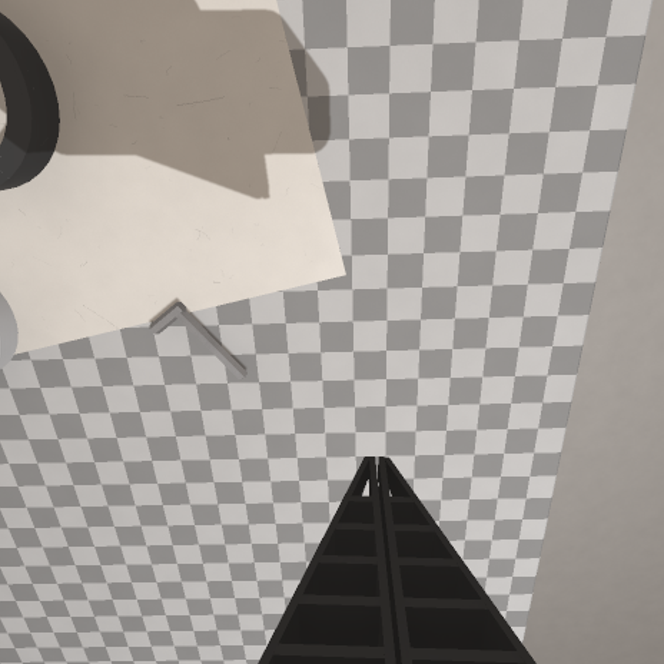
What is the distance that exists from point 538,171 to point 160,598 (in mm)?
472

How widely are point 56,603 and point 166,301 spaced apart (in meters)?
0.34

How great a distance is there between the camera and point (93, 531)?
37.6 centimetres

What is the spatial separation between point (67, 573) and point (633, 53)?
1.872 feet

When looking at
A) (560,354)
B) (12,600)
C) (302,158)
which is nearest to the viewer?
(302,158)

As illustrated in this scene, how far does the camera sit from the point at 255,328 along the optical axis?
0.29 meters

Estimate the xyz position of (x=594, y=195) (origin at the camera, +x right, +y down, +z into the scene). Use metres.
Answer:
(0.159, -0.083, 0.253)

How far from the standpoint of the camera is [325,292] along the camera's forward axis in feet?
0.93

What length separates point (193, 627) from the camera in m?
0.43

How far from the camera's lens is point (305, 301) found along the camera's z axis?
28.5cm

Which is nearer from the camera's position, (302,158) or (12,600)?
(302,158)

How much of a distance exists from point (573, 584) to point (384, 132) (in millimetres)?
2070

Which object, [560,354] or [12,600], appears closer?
[560,354]

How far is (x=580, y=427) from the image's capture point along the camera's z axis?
141.5 centimetres

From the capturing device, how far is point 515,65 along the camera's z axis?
225 millimetres

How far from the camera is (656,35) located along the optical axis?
37.66 inches

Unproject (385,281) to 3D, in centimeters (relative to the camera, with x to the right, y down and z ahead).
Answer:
(3.5, -3.4, 27.8)
